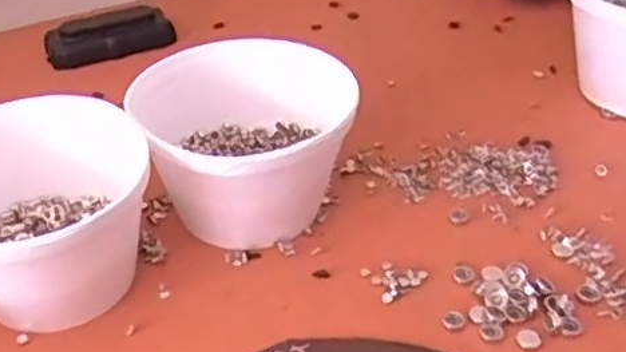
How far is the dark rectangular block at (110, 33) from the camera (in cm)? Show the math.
Edge pixels: (45, 52), (172, 22)
Real size ≈ 11.2 cm
Size in pixels = √((172 − 45)² + (52 − 22)²) = 130 px
Focal length ≈ 750 px
Depth = focal length × real size ÷ size in pixels = 750 × 11.2 ÷ 130 = 64.6 cm
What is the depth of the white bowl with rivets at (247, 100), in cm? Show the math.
Edge pixels: (124, 108), (358, 108)
Real size ≈ 14.0 cm
Size in pixels = 358 − 124 = 234 px
Depth = focal length × real size ÷ size in pixels = 750 × 14.0 ÷ 234 = 44.9 cm
